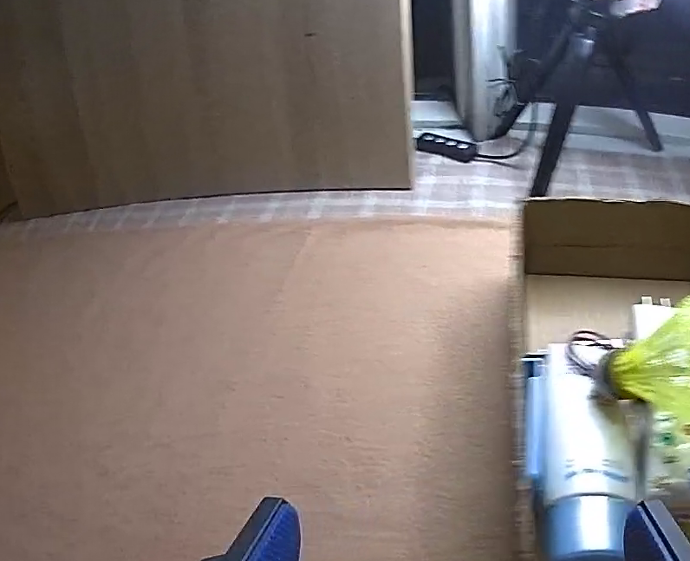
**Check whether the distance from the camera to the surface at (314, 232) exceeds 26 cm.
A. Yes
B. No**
A.

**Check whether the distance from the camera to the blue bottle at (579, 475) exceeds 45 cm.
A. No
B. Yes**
A.

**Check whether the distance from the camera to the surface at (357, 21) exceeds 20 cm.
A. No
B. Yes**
B.

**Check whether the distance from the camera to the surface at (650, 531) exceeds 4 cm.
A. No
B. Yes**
B.

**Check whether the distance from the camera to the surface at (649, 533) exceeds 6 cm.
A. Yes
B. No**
A.

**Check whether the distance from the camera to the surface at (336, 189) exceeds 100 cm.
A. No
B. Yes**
A.

